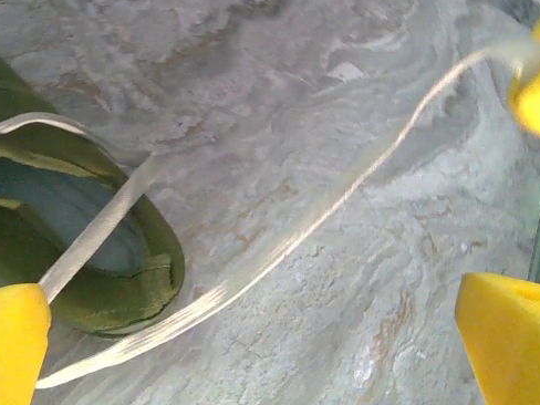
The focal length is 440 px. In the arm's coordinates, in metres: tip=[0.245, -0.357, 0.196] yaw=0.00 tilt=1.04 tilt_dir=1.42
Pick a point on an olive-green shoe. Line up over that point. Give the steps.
Olive-green shoe: at (29, 183)
Where the gripper would land: (169, 373)
Offset right in the image ≈ -0.087 m
Offset up in the image ≈ 0.086 m
Image right, in the arm's axes = (cos(yaw), sin(yaw)) = (cos(0.00), sin(0.00)) = (1.000, 0.000)
Image up, in the arm's axes = (-sin(yaw), cos(yaw)) = (0.000, 1.000)
Move = offset right × image right + offset up × image up = -0.087 × (1.000, 0.000) + 0.086 × (0.000, 1.000) = (-0.087, 0.086) m
Goal = tip + move = (0.245, -0.357) + (-0.087, 0.086) = (0.158, -0.271) m
Length of the move = √((-0.087)² + 0.086²) = 0.122 m
Lined up already (within 0.02 m)? 0.122 ≥ 0.02, so no
